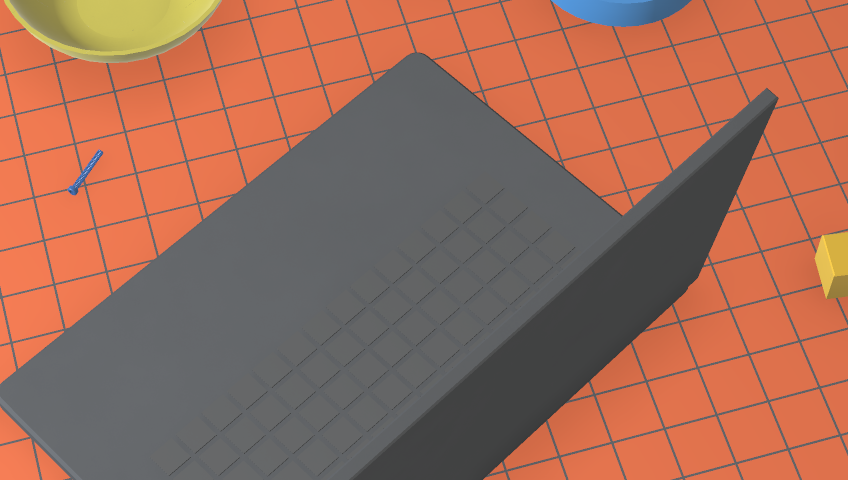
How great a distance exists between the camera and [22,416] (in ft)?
3.901

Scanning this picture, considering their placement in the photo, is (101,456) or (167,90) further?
(167,90)

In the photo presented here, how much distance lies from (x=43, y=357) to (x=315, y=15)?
28.8 centimetres

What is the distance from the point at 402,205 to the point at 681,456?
0.220 metres

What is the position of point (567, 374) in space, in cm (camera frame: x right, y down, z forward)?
(7.7, 7.2, 115.0)

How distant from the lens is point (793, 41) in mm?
1337

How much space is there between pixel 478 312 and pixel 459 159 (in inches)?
4.12

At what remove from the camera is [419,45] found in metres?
1.334

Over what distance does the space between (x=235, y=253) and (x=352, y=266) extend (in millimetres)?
68

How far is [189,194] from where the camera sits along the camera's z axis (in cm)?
127.8

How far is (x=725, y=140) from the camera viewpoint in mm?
1041

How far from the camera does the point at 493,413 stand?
1077 millimetres

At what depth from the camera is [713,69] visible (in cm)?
132.6

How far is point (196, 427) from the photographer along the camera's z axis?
1.185 metres

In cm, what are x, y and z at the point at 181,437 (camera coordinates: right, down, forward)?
(-13.3, 10.9, 118.2)

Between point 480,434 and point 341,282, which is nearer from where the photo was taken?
point 480,434

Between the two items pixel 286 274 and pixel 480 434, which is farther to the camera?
pixel 286 274
